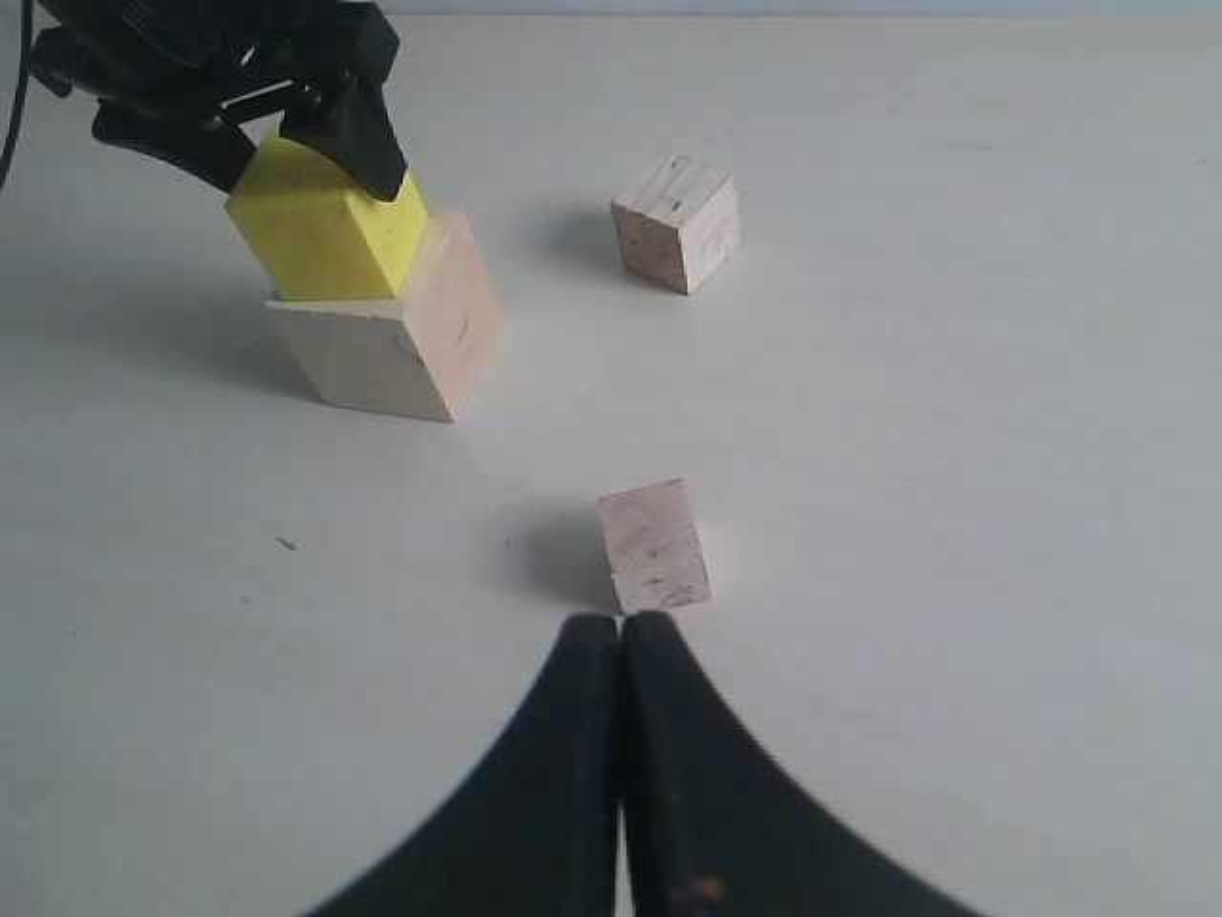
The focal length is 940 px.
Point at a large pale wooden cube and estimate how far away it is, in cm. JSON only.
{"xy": [403, 344], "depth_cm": 45.5}
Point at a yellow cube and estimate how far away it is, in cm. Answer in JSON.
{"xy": [329, 228], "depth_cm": 41.9}
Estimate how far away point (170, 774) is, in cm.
40.8
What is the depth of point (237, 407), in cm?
53.9
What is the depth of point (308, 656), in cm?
43.2
